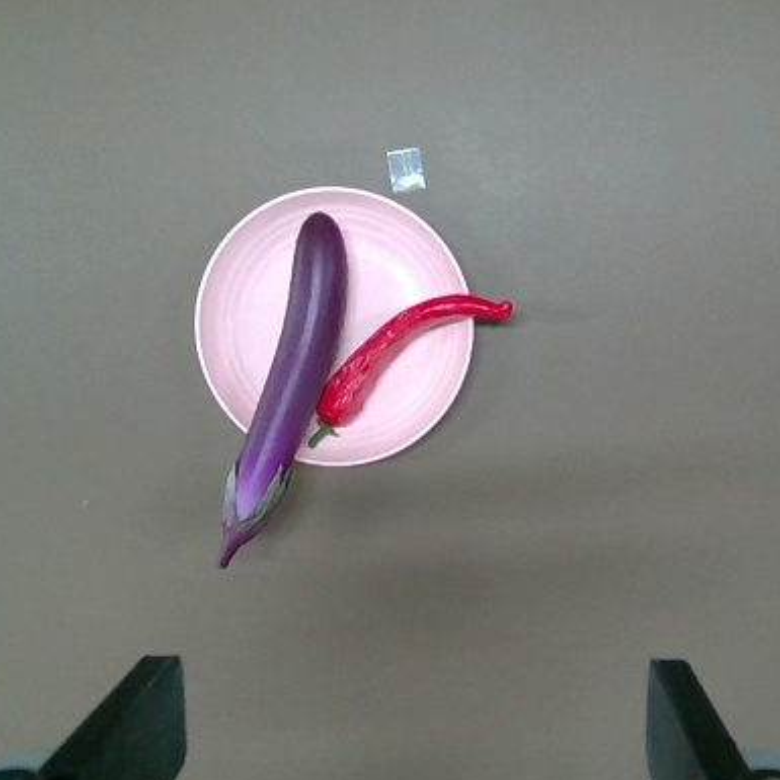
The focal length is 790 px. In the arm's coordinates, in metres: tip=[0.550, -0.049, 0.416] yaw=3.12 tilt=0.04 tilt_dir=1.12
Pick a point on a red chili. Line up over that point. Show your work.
Red chili: pixel (402, 339)
Going straight down, the gripper lands at: (465, 391)
Offset right in the image ~ -0.043 m
Offset up in the image ~ 0.041 m
Image right, in the arm's axes = (cos(yaw), sin(yaw)) = (cos(3.12), sin(3.12)) = (-1.000, 0.022)
Image up, in the arm's axes = (-sin(yaw), cos(yaw)) = (-0.022, -1.000)
Move = offset right * image right + offset up * image up = -0.043 * (-1.000, 0.022) + 0.041 * (-0.022, -1.000) = (0.042, -0.042) m
Goal = tip + move = (0.550, -0.049) + (0.042, -0.042) = (0.592, -0.091) m
Length of the move = sqrt(0.042**2 + (-0.042)**2) = 0.059 m
Lined up before moving (within 0.02 m)? 0.059 >= 0.02, so no
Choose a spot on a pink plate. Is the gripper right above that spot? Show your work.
Pink plate: pixel (420, 264)
Going straight down, the gripper lands at: (465, 391)
Offset right in the image ~ -0.030 m
Offset up in the image ~ 0.093 m
Image right, in the arm's axes = (cos(yaw), sin(yaw)) = (cos(3.12), sin(3.12)) = (-1.000, 0.022)
Image up, in the arm's axes = (-sin(yaw), cos(yaw)) = (-0.022, -1.000)
Move = offset right * image right + offset up * image up = -0.030 * (-1.000, 0.022) + 0.093 * (-0.022, -1.000) = (0.028, -0.094) m
Goal = tip + move = (0.550, -0.049) + (0.028, -0.094) = (0.578, -0.143) m
Length of the move = sqrt(0.028**2 + (-0.094)**2) = 0.098 m
Lined up (within 0.02 m)? 0.098 >= 0.02, so no
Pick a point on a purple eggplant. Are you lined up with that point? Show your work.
Purple eggplant: pixel (284, 392)
Going straight down, the gripper lands at: (465, 391)
Offset right in the image ~ -0.120 m
Offset up in the image ~ 0.009 m
Image right, in the arm's axes = (cos(yaw), sin(yaw)) = (cos(3.12), sin(3.12)) = (-1.000, 0.022)
Image up, in the arm's axes = (-sin(yaw), cos(yaw)) = (-0.022, -1.000)
Move = offset right * image right + offset up * image up = -0.120 * (-1.000, 0.022) + 0.009 * (-0.022, -1.000) = (0.120, -0.012) m
Goal = tip + move = (0.550, -0.049) + (0.120, -0.012) = (0.670, -0.061) m
Length of the move = sqrt(0.120**2 + (-0.012)**2) = 0.121 m
Lined up (within 0.02 m)? 0.121 >= 0.02, so no
